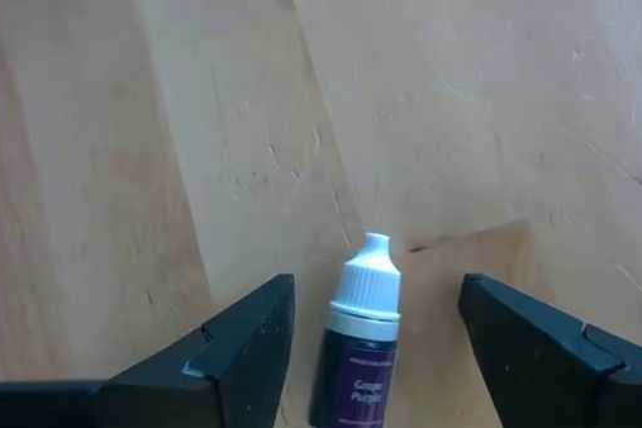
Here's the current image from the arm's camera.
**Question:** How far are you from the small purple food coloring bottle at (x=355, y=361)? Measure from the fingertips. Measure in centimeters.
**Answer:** ~2.3cm

